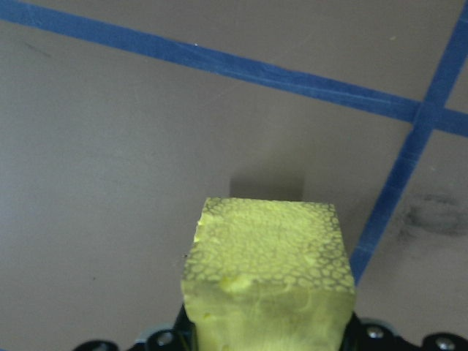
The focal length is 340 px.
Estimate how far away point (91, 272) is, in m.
0.207
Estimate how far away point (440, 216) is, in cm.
16.7
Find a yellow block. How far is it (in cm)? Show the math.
Pixel: (268, 283)
Endpoints: (183, 274), (350, 274)
Apparent size = 350 - 183 = 167 px
Real size ~ 5.5 cm
Depth = focal length * real size / apparent size = 340 * 5.5 / 167 = 11.2 cm
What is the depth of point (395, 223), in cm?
17.1
